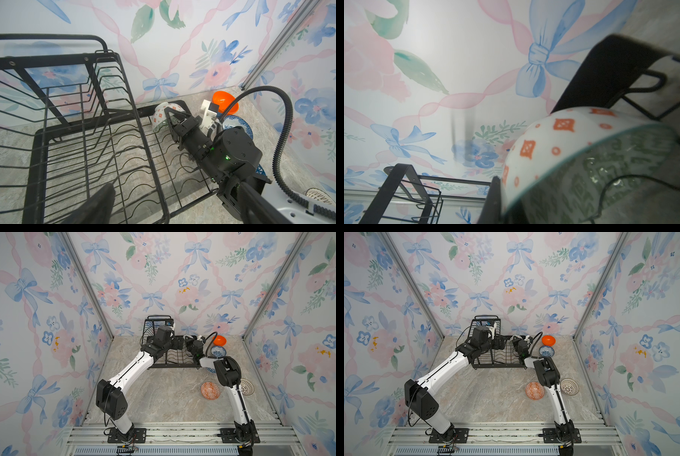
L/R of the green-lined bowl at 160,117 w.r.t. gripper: left
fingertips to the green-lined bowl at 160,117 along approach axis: 25.2 centimetres
